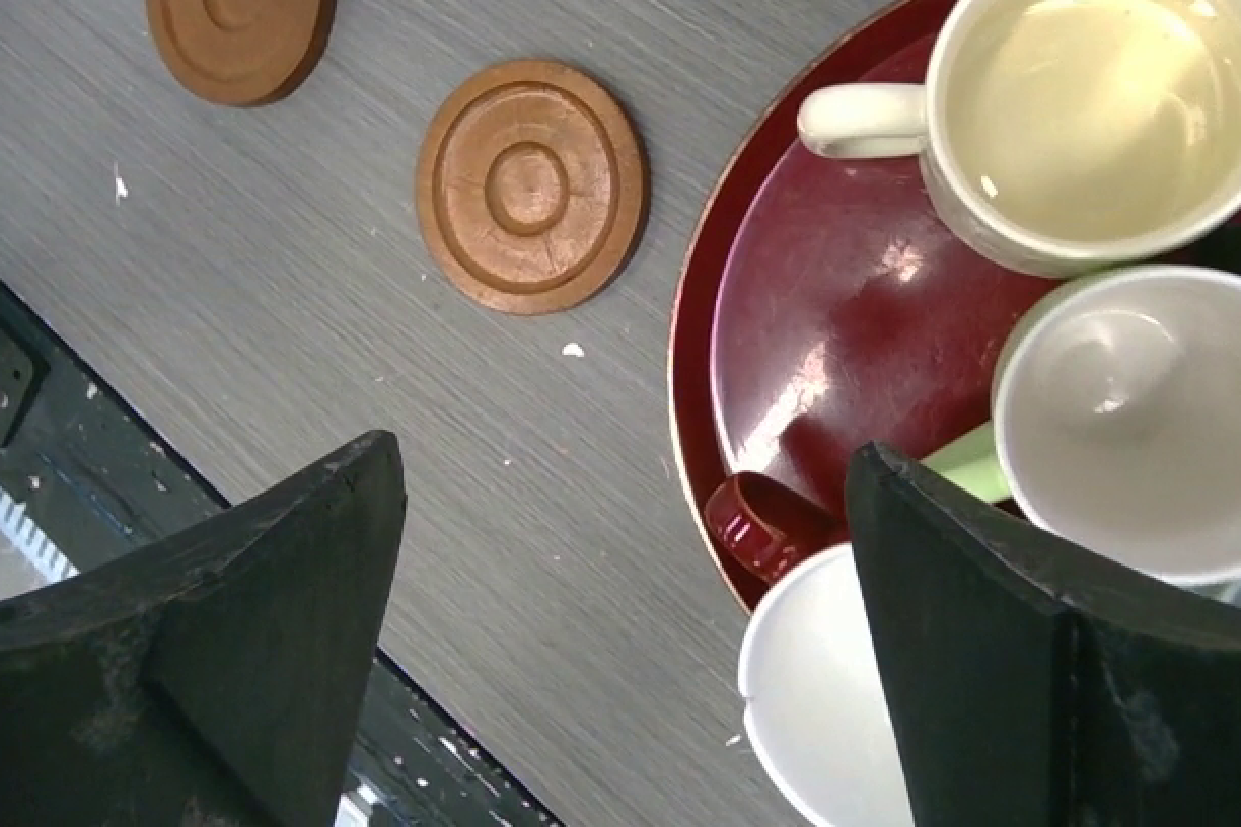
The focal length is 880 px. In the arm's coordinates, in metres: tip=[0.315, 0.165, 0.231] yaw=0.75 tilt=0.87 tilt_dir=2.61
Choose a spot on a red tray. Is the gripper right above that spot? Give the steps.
Red tray: at (844, 315)
Spot straight below the gripper: (803, 368)
Gap right in the image ~ 0.016 m
Gap up in the image ~ 0.022 m
Image right, in the arm's axes = (cos(yaw), sin(yaw)) = (cos(0.75), sin(0.75)) = (0.732, 0.682)
Image up, in the arm's axes = (-sin(yaw), cos(yaw)) = (-0.682, 0.732)
Move = gap right * image right + gap up * image up = 0.016 * (0.732, 0.682) + 0.022 * (-0.682, 0.732) = (-0.003, 0.027) m
New position = tip + move = (0.315, 0.165) + (-0.003, 0.027) = (0.312, 0.192) m
Distance to move = sqrt((-0.003)**2 + 0.027**2) = 0.027 m
Lined up (within 0.02 m)? 0.027 >= 0.02, so no
